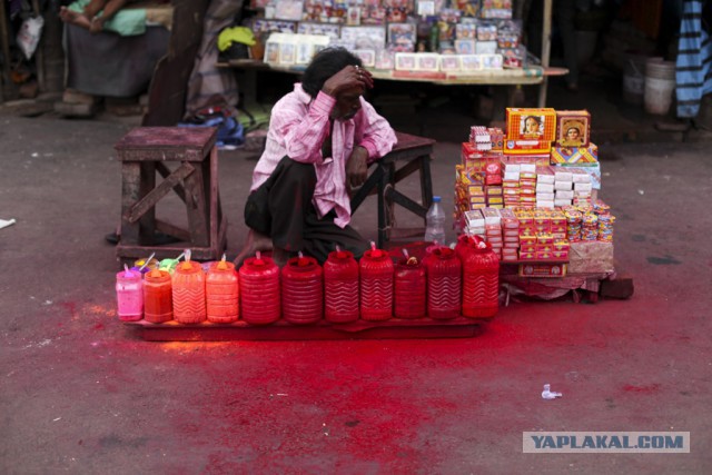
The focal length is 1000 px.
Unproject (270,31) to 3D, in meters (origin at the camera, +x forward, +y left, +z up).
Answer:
(9.32, 0.80, 1.92)

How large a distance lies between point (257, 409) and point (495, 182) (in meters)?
1.96

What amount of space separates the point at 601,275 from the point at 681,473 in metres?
1.72

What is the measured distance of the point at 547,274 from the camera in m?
5.38

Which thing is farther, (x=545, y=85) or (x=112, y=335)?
(x=545, y=85)

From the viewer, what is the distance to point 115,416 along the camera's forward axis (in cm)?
429

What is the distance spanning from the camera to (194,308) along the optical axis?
16.0ft

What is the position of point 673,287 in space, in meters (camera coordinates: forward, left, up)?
(5.75, -1.83, -0.29)

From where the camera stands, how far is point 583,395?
14.6 ft

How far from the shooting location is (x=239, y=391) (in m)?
4.51

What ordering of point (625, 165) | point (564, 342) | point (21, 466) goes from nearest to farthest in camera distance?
1. point (21, 466)
2. point (564, 342)
3. point (625, 165)

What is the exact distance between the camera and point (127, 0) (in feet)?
30.4

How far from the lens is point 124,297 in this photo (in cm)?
491

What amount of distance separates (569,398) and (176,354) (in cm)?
188

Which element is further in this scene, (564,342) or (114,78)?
(114,78)

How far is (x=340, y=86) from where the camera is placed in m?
4.96

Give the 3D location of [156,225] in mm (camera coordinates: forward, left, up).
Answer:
(6430, 1287, 79)

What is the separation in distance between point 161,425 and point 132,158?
2.08 metres

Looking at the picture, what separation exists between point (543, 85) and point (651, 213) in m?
2.15

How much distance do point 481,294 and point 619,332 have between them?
31.0 inches

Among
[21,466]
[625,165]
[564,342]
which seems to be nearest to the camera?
[21,466]

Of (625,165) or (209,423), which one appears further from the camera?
(625,165)

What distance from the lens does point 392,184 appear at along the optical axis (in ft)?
20.3
